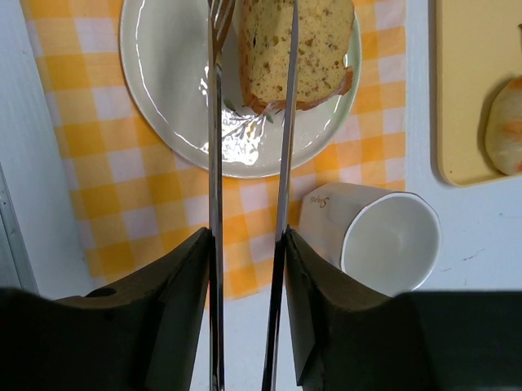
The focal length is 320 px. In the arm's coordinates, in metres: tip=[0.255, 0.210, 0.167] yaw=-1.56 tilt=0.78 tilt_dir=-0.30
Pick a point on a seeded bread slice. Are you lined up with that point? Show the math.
Seeded bread slice: at (325, 19)
Where the gripper would land if lowered straight down: (207, 195)
Gap right in the image ≈ 0.077 m
Gap up in the image ≈ 0.132 m
Image right, in the arm's axes = (cos(yaw), sin(yaw)) = (cos(-1.56), sin(-1.56)) = (0.011, -1.000)
Image up, in the arm's axes = (-sin(yaw), cos(yaw)) = (1.000, 0.011)
Move = gap right × image right + gap up × image up = 0.077 × (0.011, -1.000) + 0.132 × (1.000, 0.011) = (0.133, -0.076) m
Goal = tip + move = (0.255, 0.210) + (0.133, -0.076) = (0.388, 0.134) m
Distance to move = √(0.133² + (-0.076)²) = 0.153 m
Lined up (within 0.02 m)? 0.153 ≥ 0.02, so no
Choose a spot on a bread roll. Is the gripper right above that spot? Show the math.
Bread roll: at (504, 122)
Where the gripper would land if lowered straight down: (207, 195)
Gap right in the image ≈ 0.315 m
Gap up in the image ≈ 0.072 m
Image right, in the arm's axes = (cos(yaw), sin(yaw)) = (cos(-1.56), sin(-1.56)) = (0.011, -1.000)
Image up, in the arm's axes = (-sin(yaw), cos(yaw)) = (1.000, 0.011)
Move = gap right × image right + gap up × image up = 0.315 × (0.011, -1.000) + 0.072 × (1.000, 0.011) = (0.075, -0.314) m
Goal = tip + move = (0.255, 0.210) + (0.075, -0.314) = (0.330, -0.104) m
Distance to move = √(0.075² + (-0.314)²) = 0.323 m
Lined up (within 0.02 m)? 0.323 ≥ 0.02, so no
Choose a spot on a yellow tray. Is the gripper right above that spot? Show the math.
Yellow tray: at (479, 37)
Where the gripper would land if lowered straight down: (207, 195)
Gap right in the image ≈ 0.296 m
Gap up in the image ≈ 0.164 m
Image right, in the arm's axes = (cos(yaw), sin(yaw)) = (cos(-1.56), sin(-1.56)) = (0.011, -1.000)
Image up, in the arm's axes = (-sin(yaw), cos(yaw)) = (1.000, 0.011)
Move = gap right × image right + gap up × image up = 0.296 × (0.011, -1.000) + 0.164 × (1.000, 0.011) = (0.167, -0.294) m
Goal = tip + move = (0.255, 0.210) + (0.167, -0.294) = (0.422, -0.084) m
Distance to move = √(0.167² + (-0.294)²) = 0.338 m
Lined up (within 0.02 m)? 0.338 ≥ 0.02, so no
